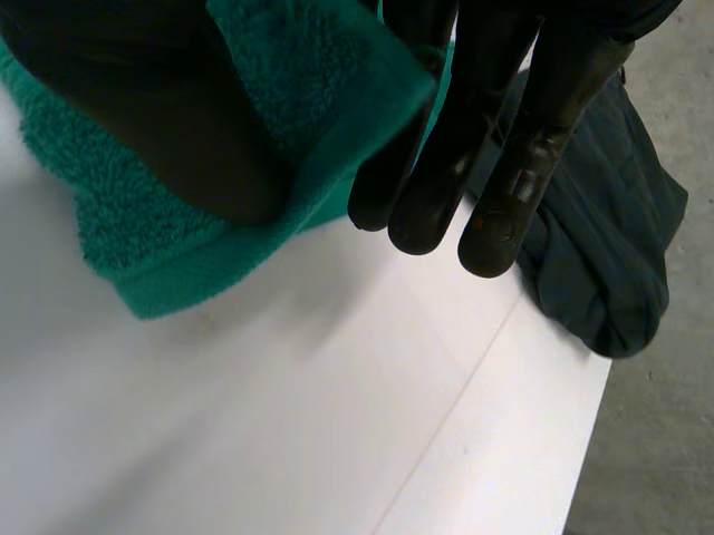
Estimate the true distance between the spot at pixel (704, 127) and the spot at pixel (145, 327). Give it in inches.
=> 27.6 in
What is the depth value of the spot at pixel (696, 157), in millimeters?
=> 587 mm
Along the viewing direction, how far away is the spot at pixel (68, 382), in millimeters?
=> 135 mm
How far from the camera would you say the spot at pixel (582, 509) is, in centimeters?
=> 106.3 cm
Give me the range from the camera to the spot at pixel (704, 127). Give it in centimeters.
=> 56.6 cm
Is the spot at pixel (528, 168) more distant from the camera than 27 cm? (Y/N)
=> N
